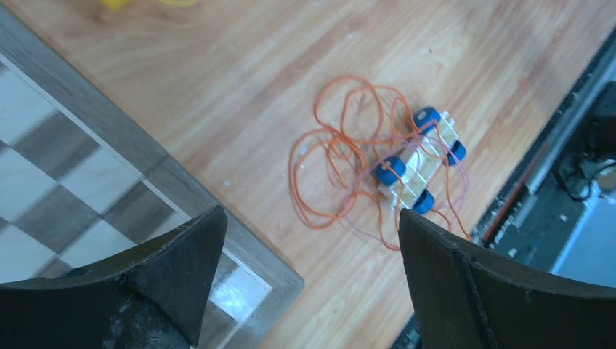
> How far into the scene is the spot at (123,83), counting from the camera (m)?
0.214 m
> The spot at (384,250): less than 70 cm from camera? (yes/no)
yes
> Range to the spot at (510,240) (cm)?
39.3 cm
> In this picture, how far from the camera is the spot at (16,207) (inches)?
6.8 in
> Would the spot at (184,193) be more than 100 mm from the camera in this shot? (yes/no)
yes
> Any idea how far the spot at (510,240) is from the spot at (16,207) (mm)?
473 mm
